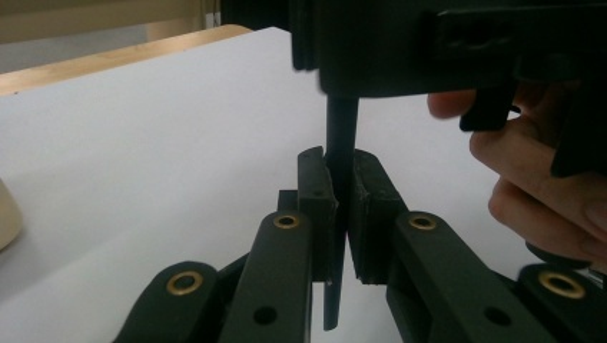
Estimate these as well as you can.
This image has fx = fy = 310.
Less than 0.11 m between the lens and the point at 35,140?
No
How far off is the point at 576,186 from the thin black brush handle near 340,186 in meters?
0.089 m
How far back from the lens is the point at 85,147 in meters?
0.260 m
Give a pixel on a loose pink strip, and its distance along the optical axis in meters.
Loose pink strip not found
